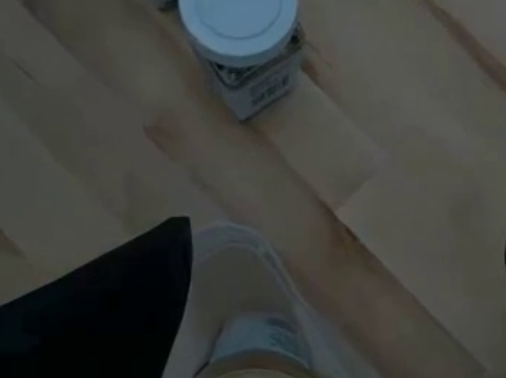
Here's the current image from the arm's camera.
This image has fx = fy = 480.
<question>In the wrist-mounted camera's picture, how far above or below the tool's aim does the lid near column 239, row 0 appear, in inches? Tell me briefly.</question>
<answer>1.8 inches up.</answer>
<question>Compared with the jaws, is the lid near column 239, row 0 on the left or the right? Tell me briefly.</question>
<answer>From what I can see, left.</answer>
